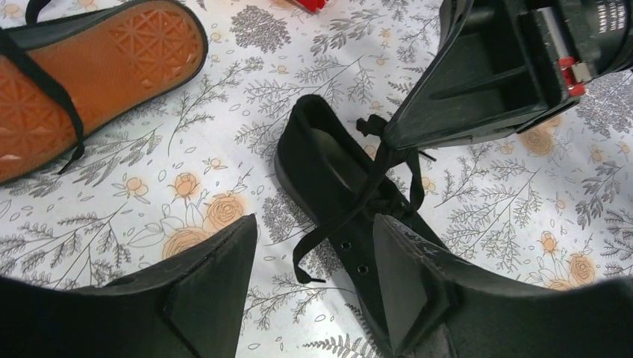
Is the shoe at [89, 63] leftward or rightward of the gripper? Tell me briefly.
For the shoe at [89, 63], it's left.
How far away along the pointing direction is the shoe at [89, 63] from the gripper fingertips? Tell me briefly.
0.122 metres forward.
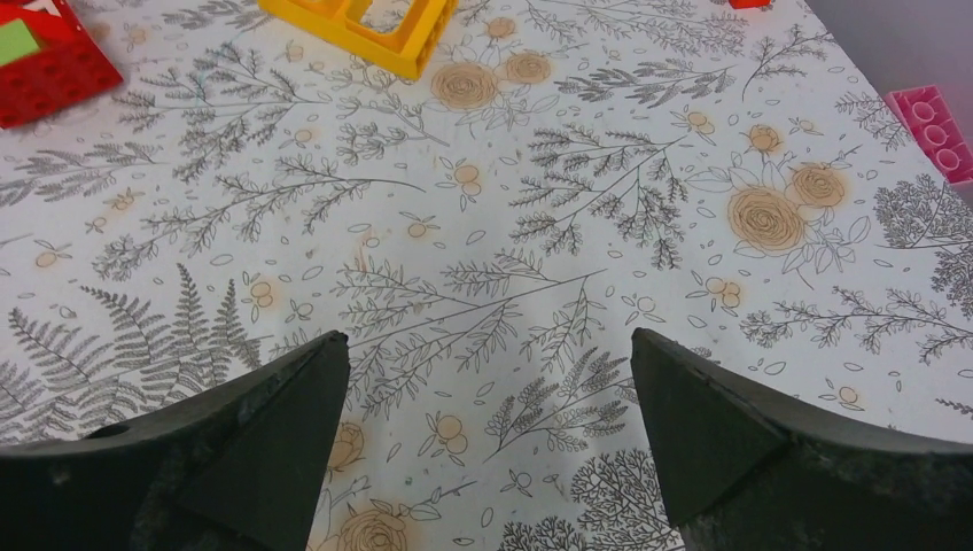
Is the red block at [62, 75] leftward or rightward of the gripper? Tell me briefly.
For the red block at [62, 75], it's left.
How far away along the pointing direction is the red block at [62, 75] from the gripper fingertips? Tell me briefly.
0.167 metres forward.
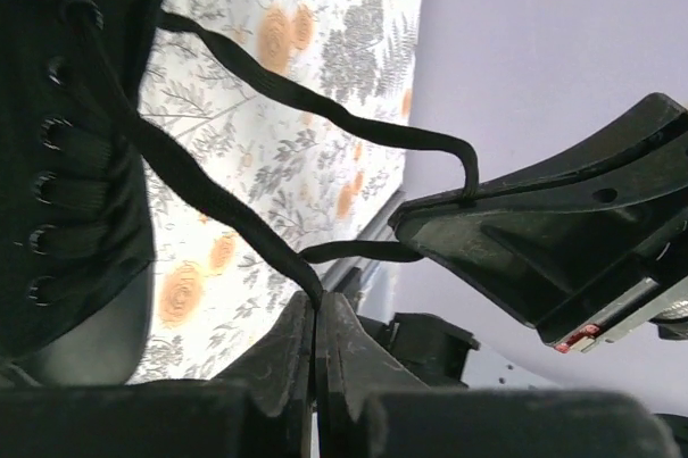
Is the shoe at [9, 175] leftward or rightward of the gripper? Tell me briefly.
For the shoe at [9, 175], it's left.
How far away along the pointing direction is the shoe at [9, 175] from the gripper fingertips? Tell me briefly.
0.016 metres forward.
